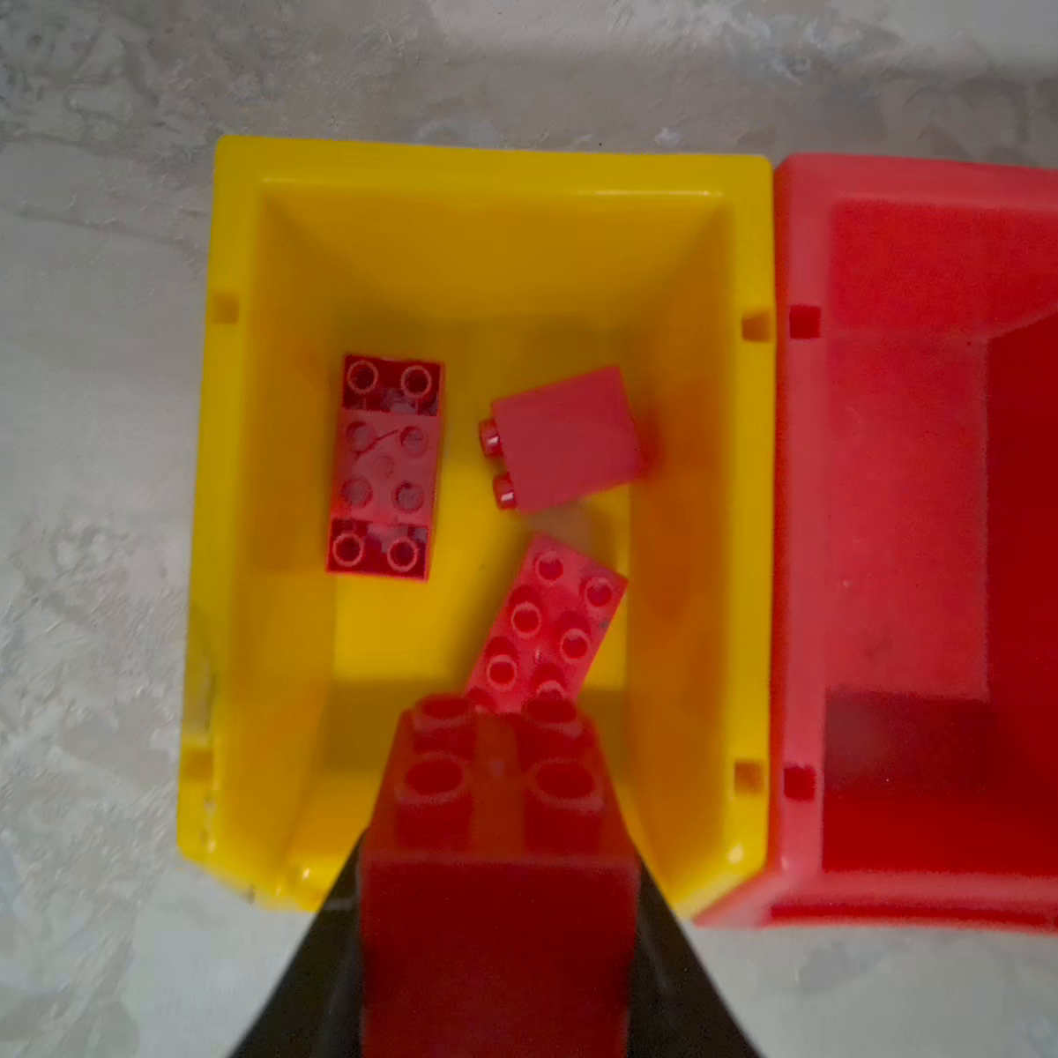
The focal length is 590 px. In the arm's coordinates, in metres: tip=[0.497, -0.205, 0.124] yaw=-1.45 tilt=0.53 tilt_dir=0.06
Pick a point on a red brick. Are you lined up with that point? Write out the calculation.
Red brick: pixel (499, 851)
Going straight down, the gripper lands at: (493, 847)
Gap right in the picture ≈ 0.000 m
Gap up in the picture ≈ 0.013 m
Picture right, in the arm's axes = (cos(yaw), sin(yaw)) = (cos(-1.45), sin(-1.45)) = (0.121, -0.993)
Picture up, in the arm's axes = (-sin(yaw), cos(yaw)) = (0.993, 0.121)
Move = gap right × picture right + gap up × picture up = 0.000 × (0.121, -0.993) + 0.013 × (0.993, 0.121) = (0.013, 0.002) m
Target = tip + move = (0.497, -0.205) + (0.013, 0.002) = (0.510, -0.203) m
Length of the move = √(0.013² + 0.002²) = 0.013 m
Lined up (within 0.02 m)? 0.013 < 0.02, so yes
